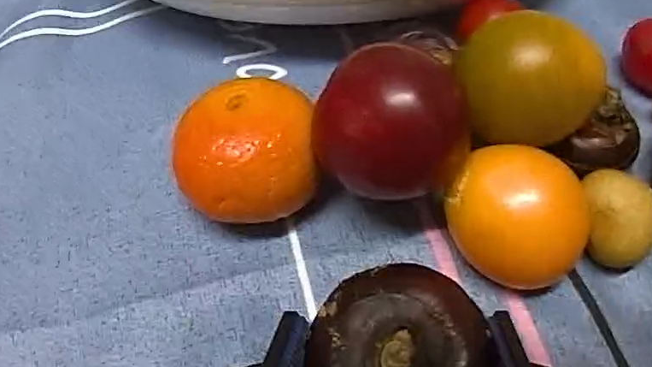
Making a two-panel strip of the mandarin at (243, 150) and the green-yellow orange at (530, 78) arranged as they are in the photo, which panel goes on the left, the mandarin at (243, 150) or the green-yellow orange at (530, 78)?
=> the mandarin
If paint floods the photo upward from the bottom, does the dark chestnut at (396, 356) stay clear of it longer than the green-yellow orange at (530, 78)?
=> no
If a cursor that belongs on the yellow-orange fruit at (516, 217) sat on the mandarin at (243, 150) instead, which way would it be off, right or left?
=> left
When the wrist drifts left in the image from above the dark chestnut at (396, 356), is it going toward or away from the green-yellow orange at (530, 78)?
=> away from
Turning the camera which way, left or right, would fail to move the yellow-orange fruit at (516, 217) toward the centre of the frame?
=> left
